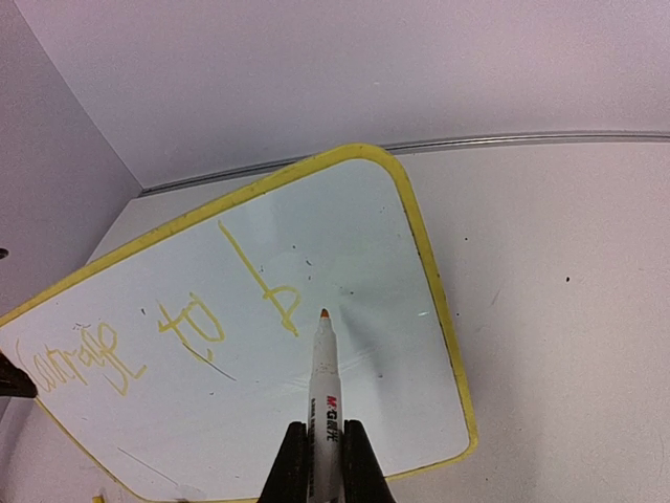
At what distance from the camera does the spot at pixel (x=521, y=384) appear?
a. 24.0 centimeters b. 37.2 centimeters c. 10.0 centimeters d. 15.5 centimeters
a
Find out if the white marker located at (x=325, y=383) is farther than 20 centimeters from the camera
a. No b. Yes
a
Depth of the spot at pixel (x=514, y=476) from the viewer?
a. 19.8 centimeters b. 38.0 centimeters
a
